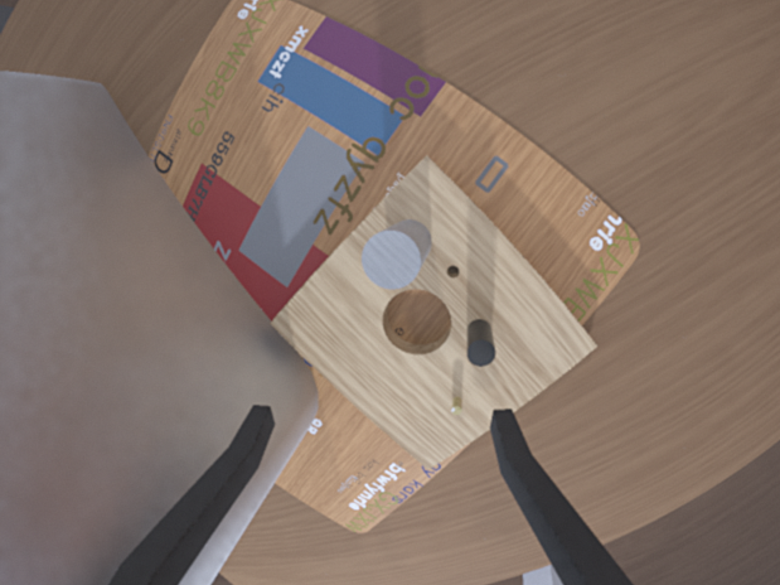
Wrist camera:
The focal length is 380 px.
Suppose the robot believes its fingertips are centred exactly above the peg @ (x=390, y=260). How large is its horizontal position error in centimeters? 6 centimeters
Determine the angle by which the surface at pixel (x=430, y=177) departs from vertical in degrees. 90 deg
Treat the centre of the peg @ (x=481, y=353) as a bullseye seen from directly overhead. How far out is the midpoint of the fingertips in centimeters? 4 centimeters
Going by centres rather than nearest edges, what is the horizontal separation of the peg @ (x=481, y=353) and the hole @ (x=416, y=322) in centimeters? 3 centimeters
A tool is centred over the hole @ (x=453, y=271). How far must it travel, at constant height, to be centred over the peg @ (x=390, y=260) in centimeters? 3 centimeters
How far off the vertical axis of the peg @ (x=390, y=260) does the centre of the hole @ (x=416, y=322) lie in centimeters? 5 centimeters
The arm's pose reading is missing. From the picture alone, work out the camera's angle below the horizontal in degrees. 71 deg
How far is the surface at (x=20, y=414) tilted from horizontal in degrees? 90 deg
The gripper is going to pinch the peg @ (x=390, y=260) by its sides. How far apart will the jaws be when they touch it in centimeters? 2 centimeters
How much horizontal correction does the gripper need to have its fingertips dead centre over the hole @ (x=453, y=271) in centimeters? 5 centimeters
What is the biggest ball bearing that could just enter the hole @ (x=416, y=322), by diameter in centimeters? 4 centimeters
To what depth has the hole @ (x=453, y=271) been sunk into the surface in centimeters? 1 centimeter
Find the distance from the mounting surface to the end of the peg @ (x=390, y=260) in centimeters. 5 centimeters
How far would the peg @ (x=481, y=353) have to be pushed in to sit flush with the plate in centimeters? 3 centimeters
